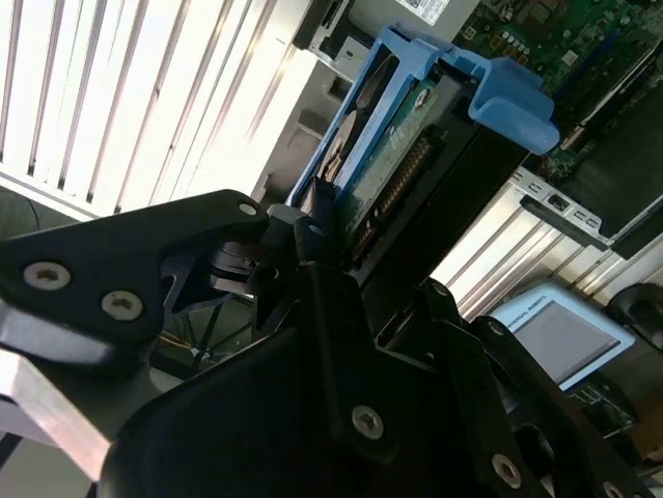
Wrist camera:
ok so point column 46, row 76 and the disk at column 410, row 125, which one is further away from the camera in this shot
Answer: point column 46, row 76
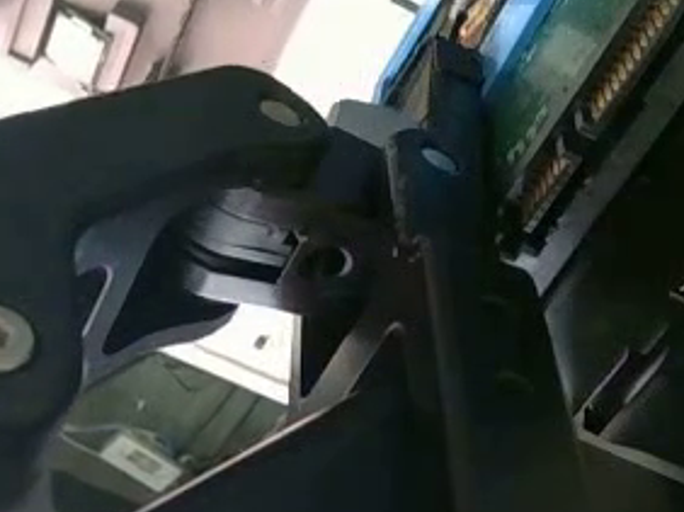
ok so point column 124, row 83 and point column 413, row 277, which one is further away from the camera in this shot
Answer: point column 124, row 83
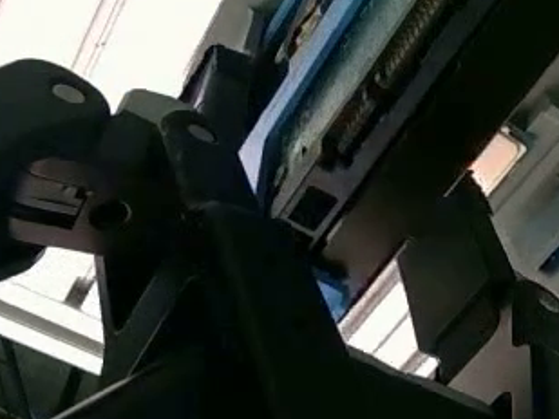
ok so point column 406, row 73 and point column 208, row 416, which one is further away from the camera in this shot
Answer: point column 406, row 73
